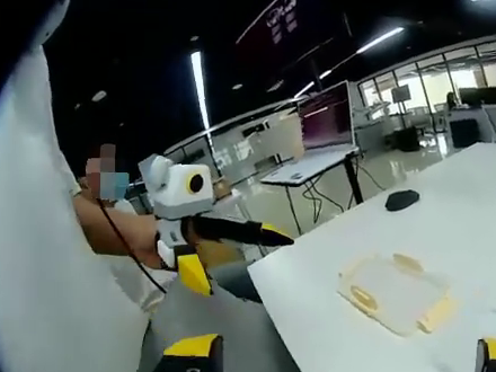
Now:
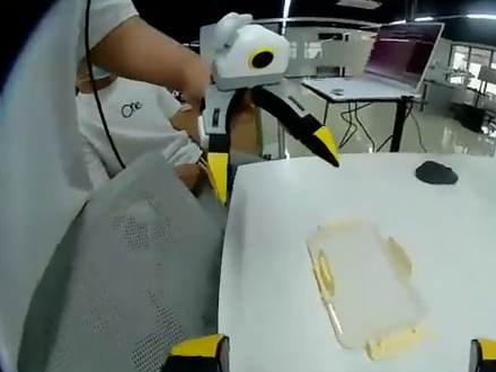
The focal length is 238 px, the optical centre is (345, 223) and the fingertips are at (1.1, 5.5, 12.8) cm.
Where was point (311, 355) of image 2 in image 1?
[384, 353]
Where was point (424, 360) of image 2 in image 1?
[465, 311]
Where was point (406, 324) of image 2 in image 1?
[438, 298]
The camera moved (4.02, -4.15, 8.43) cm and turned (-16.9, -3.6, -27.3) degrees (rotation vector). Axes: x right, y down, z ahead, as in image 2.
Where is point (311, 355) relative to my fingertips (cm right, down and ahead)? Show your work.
Same point in image 1: (384, 353)
Lens distortion: noticeable, but triangulation still works here
Corrected for the turn = (384, 353) rotated by (16.9, 3.6, 27.3) degrees = (352, 281)
Parallax in y = 281 - 355 = -74 px
Pixels from centre = 281 - 223 = 58 px
Depth = (focal length × move down - pixels from centre × move ahead) / parallax = (238 × (-4.15) - 58 × 8.43) / (-74) = (-987.7 - 488.94) / (-74) = -1476.64 / (-74) = 20.0 cm
Right of the camera ≈ -3.2 cm
Down from the camera ≈ 12.6 cm
Offset = (right, down, depth) - fingertips = (-3.2, 12.6, 20.0) - (1.1, 5.5, 12.8) = (-4.3, 7.1, 7.2) cm
If I closed now, would that point be between the fingertips? no
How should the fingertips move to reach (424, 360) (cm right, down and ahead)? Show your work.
Same point in image 1: (465, 311)
Lens distortion: noticeable, but triangulation still works here
Corrected for the turn = (465, 311) rotated by (16.9, 3.6, 27.3) degrees = (437, 285)
Parallax in y = 285 - 360 = -75 px
Pixels from centre = 285 - 223 = 62 px
Depth = (focal length × move down - pixels from centre × move ahead) / parallax = (238 × (-4.15) - 62 × 8.43) / (-75) = (-987.7 - 522.66) / (-75) = -1510.36 / (-75) = 20.1 cm
Right of the camera ≈ 7.9 cm
Down from the camera ≈ 13.8 cm
Offset = (right, down, depth) - fingertips = (7.9, 13.8, 20.1) - (1.1, 5.5, 12.8) = (6.8, 8.3, 7.3) cm
If I closed now, would that point be between the fingertips? no
